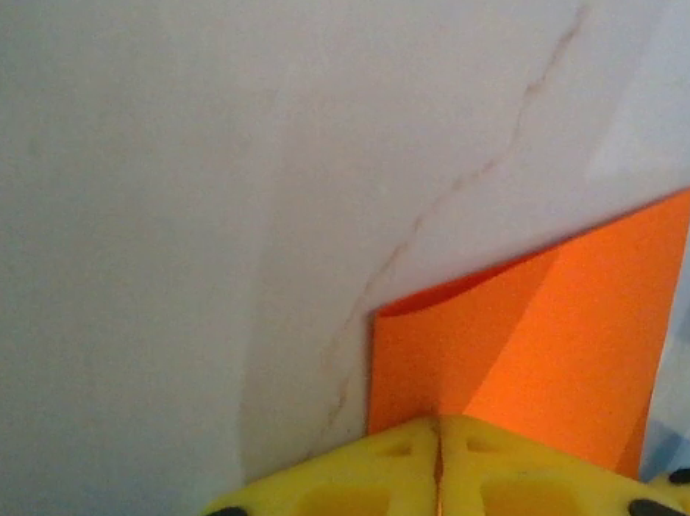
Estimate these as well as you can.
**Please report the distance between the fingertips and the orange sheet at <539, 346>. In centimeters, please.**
The fingertips are 2.7 centimeters from the orange sheet at <539, 346>.

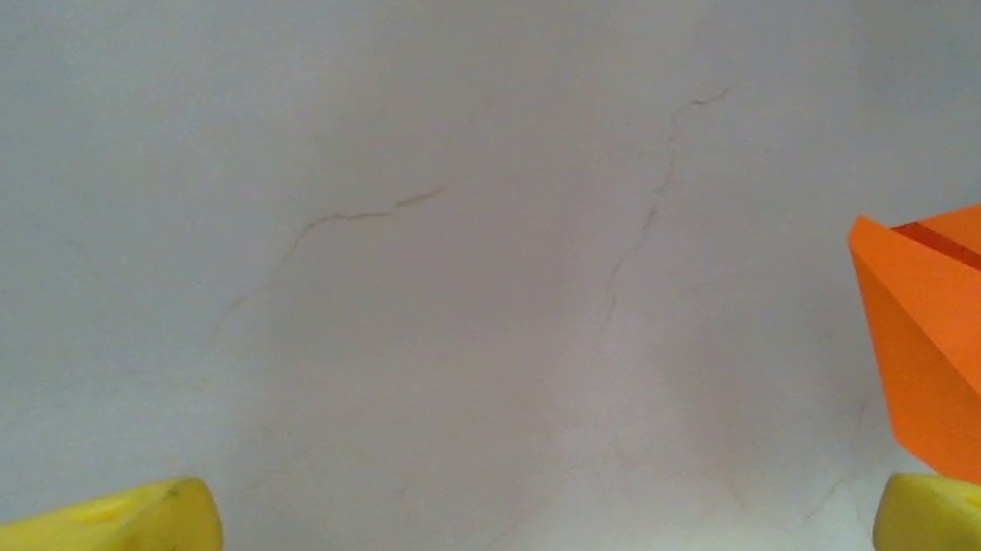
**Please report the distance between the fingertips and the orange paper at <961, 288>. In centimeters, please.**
The fingertips are 24.8 centimeters from the orange paper at <961, 288>.

